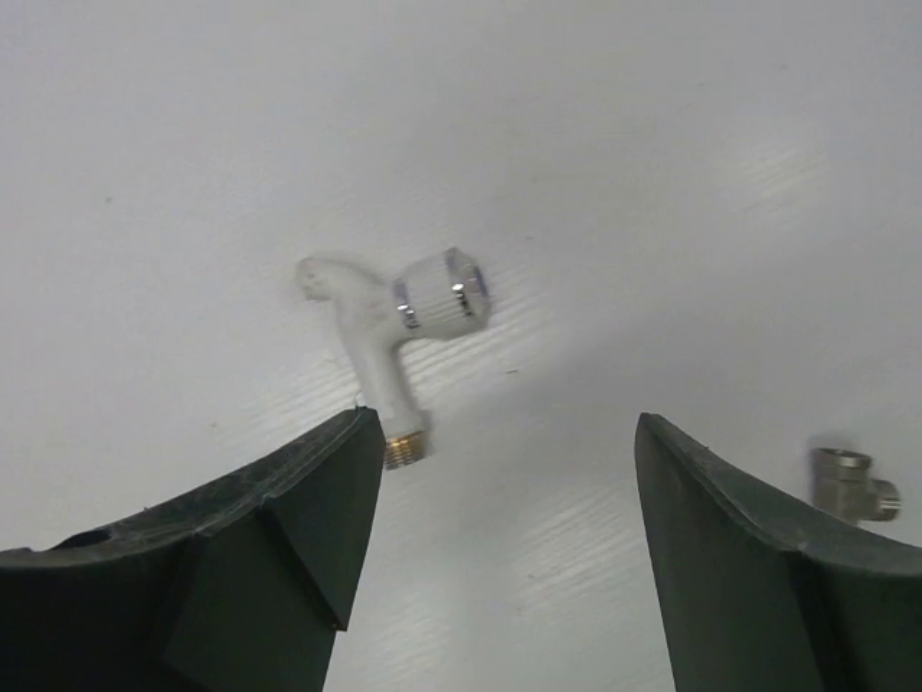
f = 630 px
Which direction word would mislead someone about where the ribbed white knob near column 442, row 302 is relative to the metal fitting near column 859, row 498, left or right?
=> right
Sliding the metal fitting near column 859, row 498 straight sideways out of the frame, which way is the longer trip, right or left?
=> left
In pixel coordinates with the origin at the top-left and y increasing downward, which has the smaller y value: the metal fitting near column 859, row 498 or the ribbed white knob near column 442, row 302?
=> the ribbed white knob
